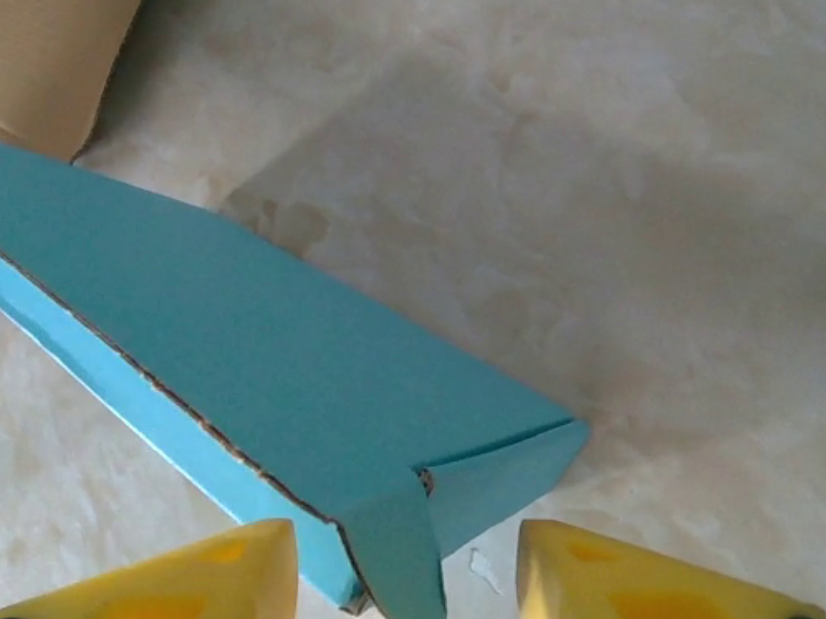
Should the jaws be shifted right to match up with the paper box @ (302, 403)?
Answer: No.
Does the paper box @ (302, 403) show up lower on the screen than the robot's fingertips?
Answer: No.
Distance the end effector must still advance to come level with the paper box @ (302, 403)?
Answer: The paper box @ (302, 403) is 4.0cm ahead.
